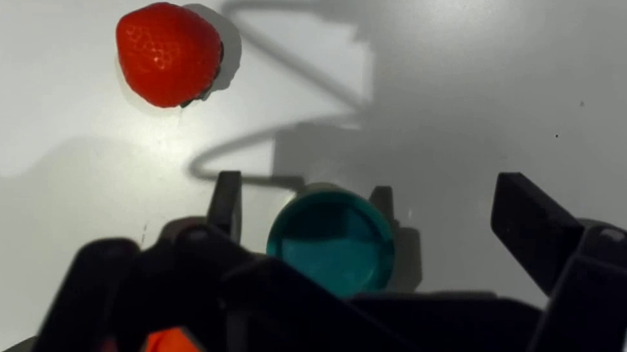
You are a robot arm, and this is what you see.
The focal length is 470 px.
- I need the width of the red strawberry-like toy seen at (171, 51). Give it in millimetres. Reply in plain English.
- The real-world width of the red strawberry-like toy seen at (171, 51) is close to 44 mm.
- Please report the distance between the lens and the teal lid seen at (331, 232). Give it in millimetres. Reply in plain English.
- The range from the camera to the teal lid seen at (331, 232) is 190 mm.
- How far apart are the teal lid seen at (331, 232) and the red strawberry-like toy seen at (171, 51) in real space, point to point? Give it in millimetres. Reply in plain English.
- The 3D distance between the teal lid seen at (331, 232) and the red strawberry-like toy seen at (171, 51) comes to 98 mm.
